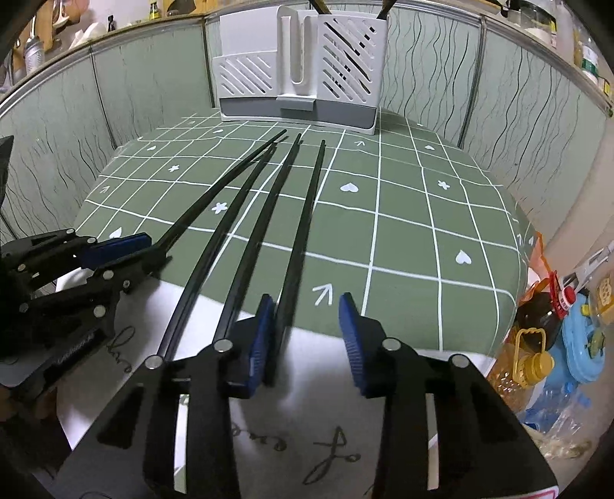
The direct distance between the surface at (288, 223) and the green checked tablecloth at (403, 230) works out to 86 millimeters.
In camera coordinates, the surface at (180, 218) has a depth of 173 millimeters.
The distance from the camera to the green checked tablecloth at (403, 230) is 165 millimeters.
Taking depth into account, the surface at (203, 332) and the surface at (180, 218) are 102 millimeters apart.
